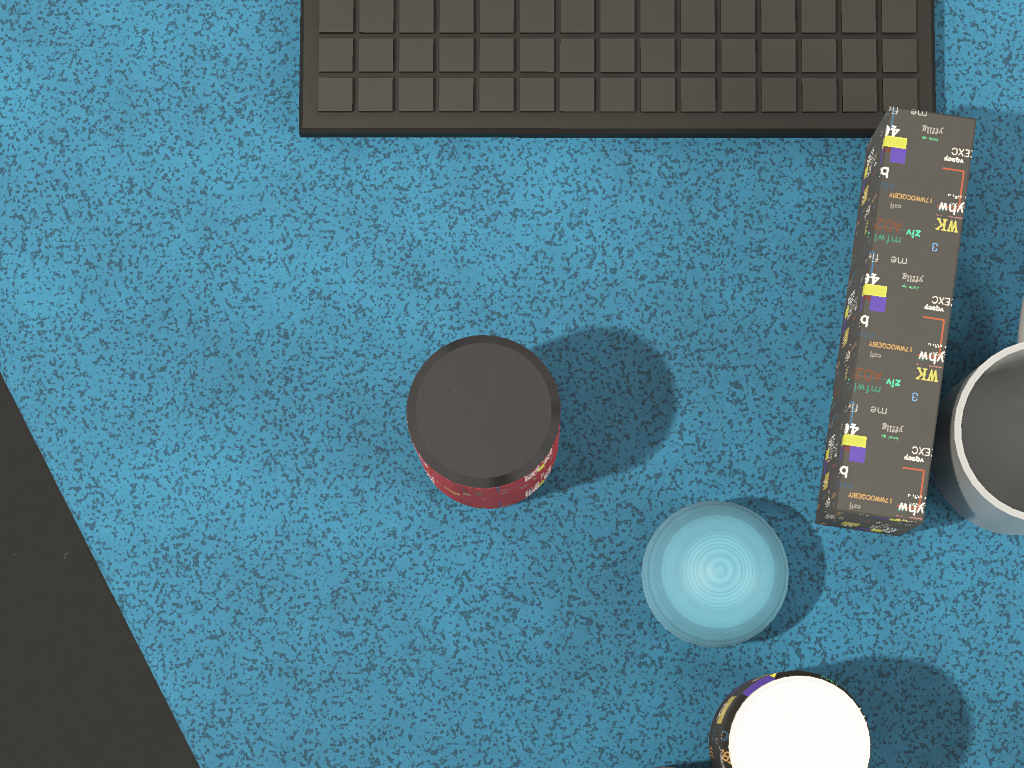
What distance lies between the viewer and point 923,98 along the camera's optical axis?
1287mm

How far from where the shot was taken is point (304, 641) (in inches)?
50.09

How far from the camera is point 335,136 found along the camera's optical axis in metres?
1.30

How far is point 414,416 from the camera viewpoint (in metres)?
1.16

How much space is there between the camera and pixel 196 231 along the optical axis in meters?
1.30

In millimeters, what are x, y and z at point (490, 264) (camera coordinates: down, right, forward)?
(-57, -10, 1293)

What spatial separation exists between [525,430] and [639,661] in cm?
16.3

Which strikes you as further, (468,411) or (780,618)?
(780,618)

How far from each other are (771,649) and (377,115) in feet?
1.02

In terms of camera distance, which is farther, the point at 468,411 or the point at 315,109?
the point at 315,109

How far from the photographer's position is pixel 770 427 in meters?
1.28

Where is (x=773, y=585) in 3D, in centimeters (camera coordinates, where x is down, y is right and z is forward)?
(9.0, 11.7, 121.9)

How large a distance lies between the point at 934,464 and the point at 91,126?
16.92 inches

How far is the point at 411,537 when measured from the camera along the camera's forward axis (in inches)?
50.31

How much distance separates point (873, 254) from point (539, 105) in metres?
0.18

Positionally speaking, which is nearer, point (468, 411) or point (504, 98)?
point (468, 411)

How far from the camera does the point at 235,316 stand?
4.237 ft

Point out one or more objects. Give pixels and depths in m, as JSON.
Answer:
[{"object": "can", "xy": [485, 420], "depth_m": 1.161}]
